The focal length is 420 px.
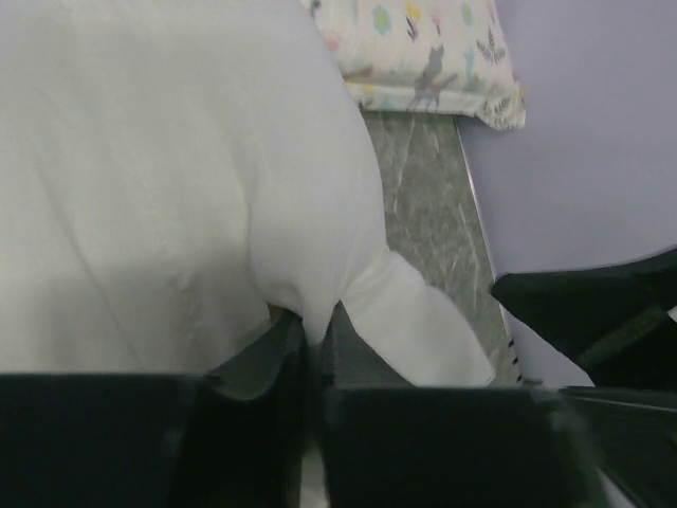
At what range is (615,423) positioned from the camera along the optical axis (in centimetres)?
12.3

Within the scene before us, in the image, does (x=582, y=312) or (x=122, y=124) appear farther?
(x=582, y=312)

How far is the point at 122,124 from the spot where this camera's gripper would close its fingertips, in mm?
99

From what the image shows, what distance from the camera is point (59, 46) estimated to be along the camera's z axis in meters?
0.15

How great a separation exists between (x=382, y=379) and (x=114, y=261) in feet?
0.37

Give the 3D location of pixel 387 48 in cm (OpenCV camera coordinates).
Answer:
(5.1, -21.0, 41.4)

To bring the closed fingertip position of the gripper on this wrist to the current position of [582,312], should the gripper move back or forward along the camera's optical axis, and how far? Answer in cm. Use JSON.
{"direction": "forward", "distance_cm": 5.9}

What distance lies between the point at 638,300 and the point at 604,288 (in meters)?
0.02

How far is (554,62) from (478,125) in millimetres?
133

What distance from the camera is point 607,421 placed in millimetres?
124

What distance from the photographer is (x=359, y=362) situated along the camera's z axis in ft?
0.29

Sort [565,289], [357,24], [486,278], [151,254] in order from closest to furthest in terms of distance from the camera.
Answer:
[151,254], [565,289], [357,24], [486,278]

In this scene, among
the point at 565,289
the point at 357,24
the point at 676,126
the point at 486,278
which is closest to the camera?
the point at 565,289

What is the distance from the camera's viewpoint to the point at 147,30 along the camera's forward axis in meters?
0.15

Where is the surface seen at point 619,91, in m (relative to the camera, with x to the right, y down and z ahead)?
(0.361, -0.211, 0.523)

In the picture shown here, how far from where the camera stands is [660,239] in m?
0.53

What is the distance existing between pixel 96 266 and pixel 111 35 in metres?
0.09

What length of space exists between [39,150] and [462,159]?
22.74 inches

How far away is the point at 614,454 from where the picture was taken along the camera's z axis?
0.13 meters

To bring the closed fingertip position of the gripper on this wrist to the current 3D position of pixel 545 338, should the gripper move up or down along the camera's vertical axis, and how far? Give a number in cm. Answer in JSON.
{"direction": "down", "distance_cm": 2.5}

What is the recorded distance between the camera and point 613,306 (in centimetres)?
20.5

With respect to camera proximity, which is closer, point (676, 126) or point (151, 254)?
point (151, 254)

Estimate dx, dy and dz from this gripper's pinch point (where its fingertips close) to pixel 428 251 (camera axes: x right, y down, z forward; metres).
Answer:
(0.127, -0.025, 0.395)

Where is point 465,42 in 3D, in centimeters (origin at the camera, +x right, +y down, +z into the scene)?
(15.7, -26.0, 50.0)

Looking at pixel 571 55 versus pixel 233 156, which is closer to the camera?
pixel 233 156

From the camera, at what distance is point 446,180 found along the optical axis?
1.945ft

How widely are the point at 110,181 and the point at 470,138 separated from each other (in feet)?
2.06
